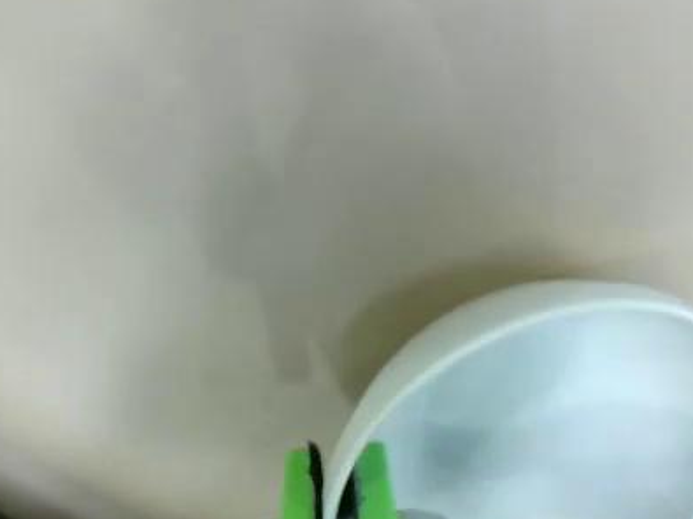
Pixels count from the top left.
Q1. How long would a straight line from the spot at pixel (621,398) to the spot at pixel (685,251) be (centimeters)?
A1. 4.7 cm

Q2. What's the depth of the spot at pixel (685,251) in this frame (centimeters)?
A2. 16.3 cm

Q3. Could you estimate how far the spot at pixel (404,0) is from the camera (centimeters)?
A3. 13.4 cm

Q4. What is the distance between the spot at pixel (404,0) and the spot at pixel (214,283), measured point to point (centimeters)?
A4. 8.4 cm

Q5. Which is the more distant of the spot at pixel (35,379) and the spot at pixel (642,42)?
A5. the spot at pixel (35,379)

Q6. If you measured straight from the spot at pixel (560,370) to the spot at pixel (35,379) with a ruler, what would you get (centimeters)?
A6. 14.7 cm

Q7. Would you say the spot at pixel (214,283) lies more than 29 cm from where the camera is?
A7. nope

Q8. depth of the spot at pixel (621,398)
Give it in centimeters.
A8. 15.1 cm

